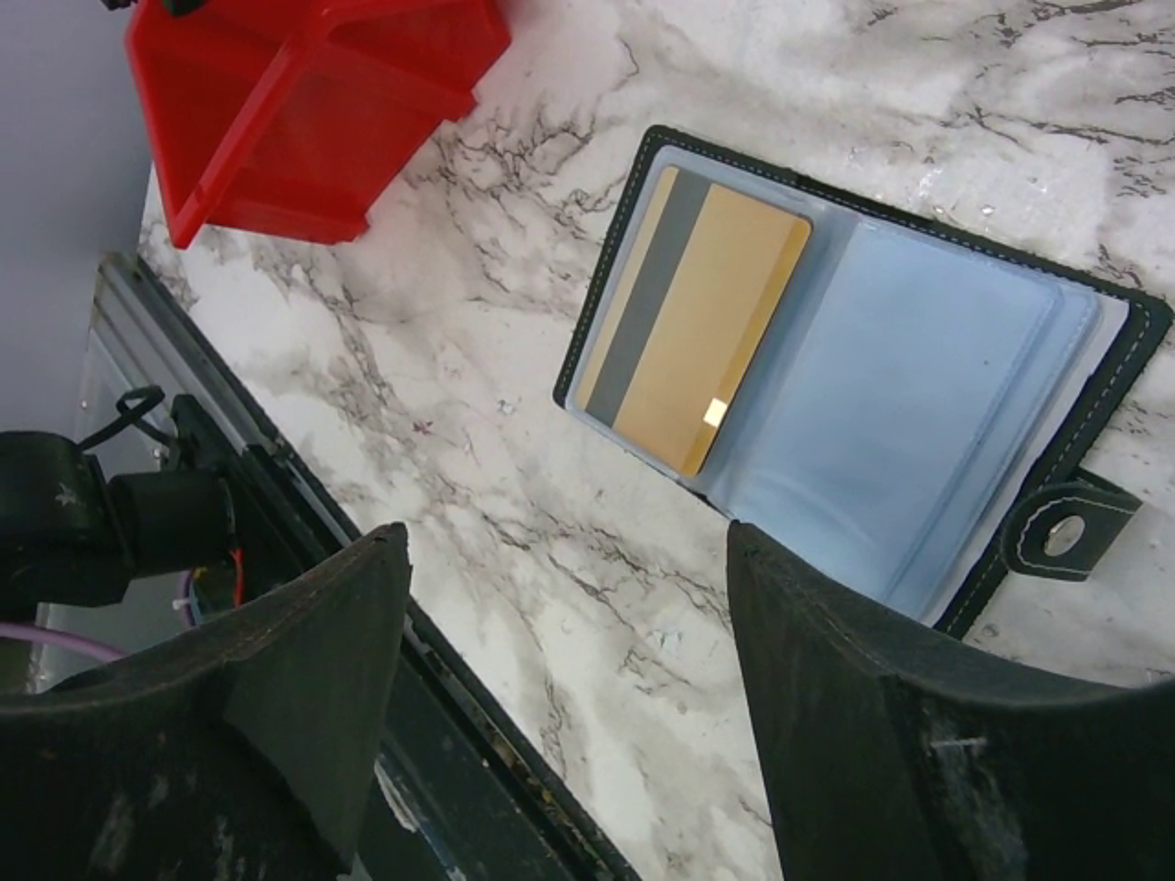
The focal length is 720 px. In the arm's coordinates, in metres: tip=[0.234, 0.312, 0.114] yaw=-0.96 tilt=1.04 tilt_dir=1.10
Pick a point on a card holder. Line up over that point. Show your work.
Card holder: pixel (850, 371)
Going straight down, the gripper lands at: (763, 506)
Error right in the image ≈ 0.028 m
Error up in the image ≈ 0.038 m
Image right, in the arm's axes = (cos(yaw), sin(yaw)) = (cos(-0.96), sin(-0.96)) = (0.574, -0.819)
Image up, in the arm's axes = (-sin(yaw), cos(yaw)) = (0.819, 0.574)
Move = error right × image right + error up × image up = 0.028 × (0.574, -0.819) + 0.038 × (0.819, 0.574) = (0.047, -0.001) m
Goal = tip + move = (0.234, 0.312) + (0.047, -0.001) = (0.281, 0.311) m
Length of the move = √(0.047² + (-0.001)²) = 0.047 m
Lined up before moving (within 0.02 m)? 0.047 ≥ 0.02, so no
